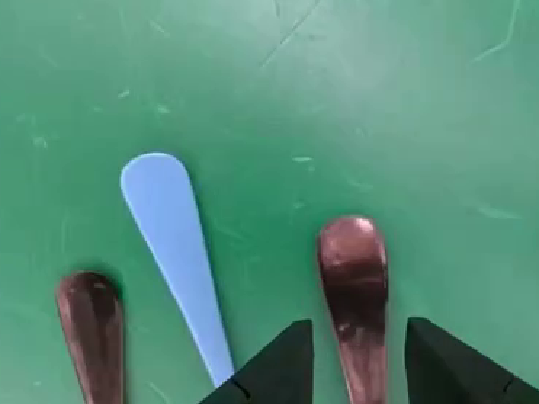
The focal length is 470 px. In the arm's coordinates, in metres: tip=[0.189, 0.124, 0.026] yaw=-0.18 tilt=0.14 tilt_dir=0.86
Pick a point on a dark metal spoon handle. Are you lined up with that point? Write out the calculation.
Dark metal spoon handle: at (355, 281)
Spot straight below the gripper: (333, 291)
Offset right in the picture ~ 0.006 m
Offset up in the picture ~ 0.004 m
Picture right, in the arm's axes = (cos(yaw), sin(yaw)) = (cos(-0.18), sin(-0.18)) = (0.984, -0.179)
Picture up, in the arm's axes = (-sin(yaw), cos(yaw)) = (0.179, 0.984)
Move = offset right * picture right + offset up * picture up = 0.006 * (0.984, -0.179) + 0.004 * (0.179, 0.984) = (0.007, 0.003) m
Target = tip + move = (0.189, 0.124) + (0.007, 0.003) = (0.196, 0.127) m
Distance to move = sqrt(0.007**2 + 0.003**2) = 0.008 m
Lined up (within 0.02 m)? 0.008 < 0.02, so yes
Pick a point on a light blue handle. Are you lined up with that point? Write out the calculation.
Light blue handle: at (173, 230)
Spot straight below the gripper: (333, 291)
Offset right in the picture ~ -0.048 m
Offset up in the picture ~ 0.020 m
Picture right, in the arm's axes = (cos(yaw), sin(yaw)) = (cos(-0.18), sin(-0.18)) = (0.984, -0.179)
Picture up, in the arm's axes = (-sin(yaw), cos(yaw)) = (0.179, 0.984)
Move = offset right * picture right + offset up * picture up = -0.048 * (0.984, -0.179) + 0.020 * (0.179, 0.984) = (-0.044, 0.028) m
Target = tip + move = (0.189, 0.124) + (-0.044, 0.028) = (0.145, 0.152) m
Distance to move = sqrt((-0.044)**2 + 0.028**2) = 0.052 m
Lined up (within 0.02 m)? 0.052 >= 0.02, so no
